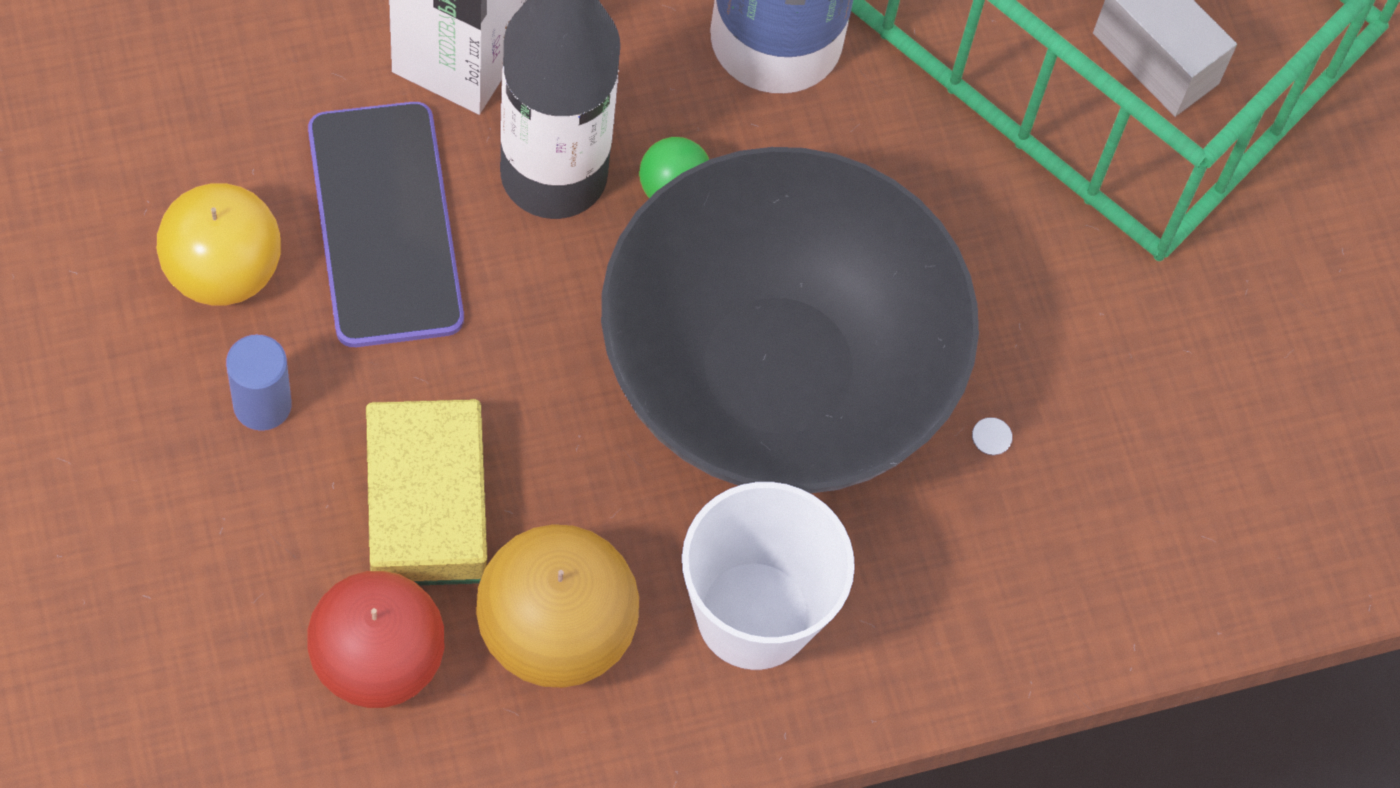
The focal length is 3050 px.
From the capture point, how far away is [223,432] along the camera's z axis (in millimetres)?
1614

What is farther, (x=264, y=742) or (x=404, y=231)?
(x=404, y=231)

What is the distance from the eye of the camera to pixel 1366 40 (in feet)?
5.751

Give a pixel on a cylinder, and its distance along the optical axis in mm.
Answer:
(259, 382), 1565 mm

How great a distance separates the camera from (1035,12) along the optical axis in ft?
5.764

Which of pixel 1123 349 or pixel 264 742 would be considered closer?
pixel 264 742

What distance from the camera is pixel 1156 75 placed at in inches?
67.87

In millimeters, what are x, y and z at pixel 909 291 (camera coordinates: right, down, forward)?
(113, -55, 1647)

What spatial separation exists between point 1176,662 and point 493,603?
364mm

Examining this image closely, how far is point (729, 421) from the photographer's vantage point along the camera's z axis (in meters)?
1.632

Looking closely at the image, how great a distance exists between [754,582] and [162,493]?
31.4 centimetres

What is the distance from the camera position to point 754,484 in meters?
1.539

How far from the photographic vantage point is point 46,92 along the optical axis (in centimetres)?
168.8

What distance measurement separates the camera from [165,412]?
1616mm

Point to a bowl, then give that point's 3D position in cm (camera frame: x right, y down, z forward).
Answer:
[789,319], at (4.9, -4.1, 166.1)

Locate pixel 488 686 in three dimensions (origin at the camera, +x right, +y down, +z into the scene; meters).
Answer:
(-0.109, 0.150, 1.567)

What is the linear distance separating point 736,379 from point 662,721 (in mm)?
196

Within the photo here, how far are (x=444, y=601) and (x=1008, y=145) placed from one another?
1.368ft
